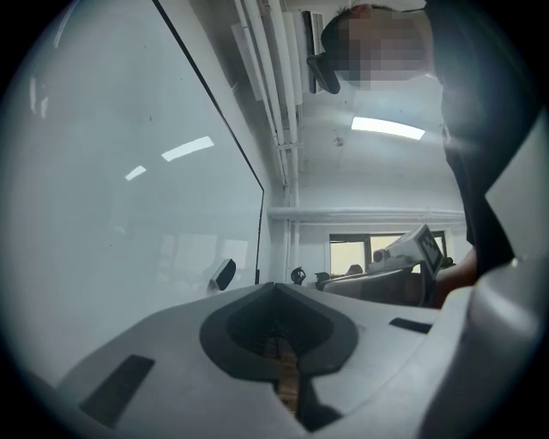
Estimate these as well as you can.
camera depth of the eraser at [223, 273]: 0.41m
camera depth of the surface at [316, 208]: 2.10m
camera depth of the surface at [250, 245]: 0.72m
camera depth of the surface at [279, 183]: 2.89m
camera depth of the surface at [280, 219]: 2.45m
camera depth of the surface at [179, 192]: 0.28m
